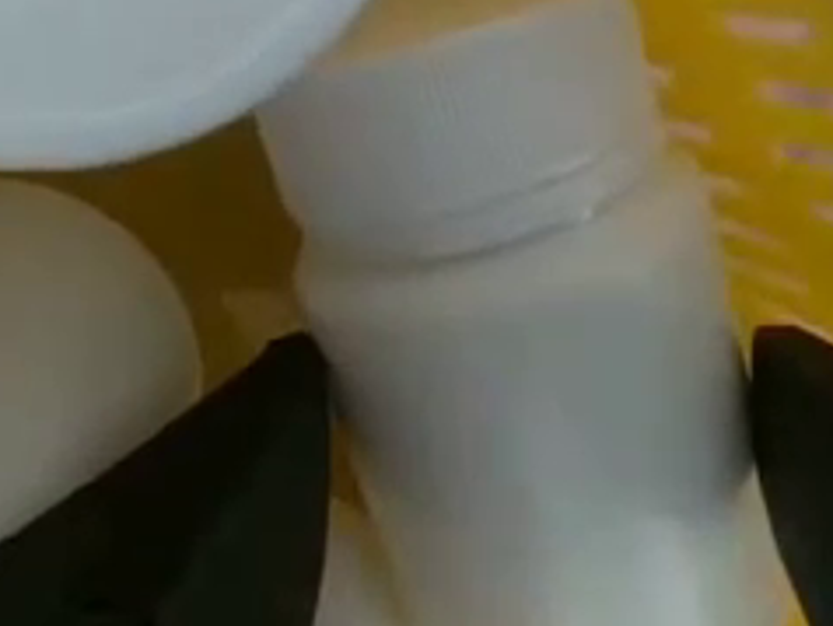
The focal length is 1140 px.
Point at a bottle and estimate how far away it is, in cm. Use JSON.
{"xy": [512, 285], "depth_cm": 8.6}
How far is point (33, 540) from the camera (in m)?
0.066
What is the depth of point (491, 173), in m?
0.086
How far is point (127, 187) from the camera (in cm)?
11.7
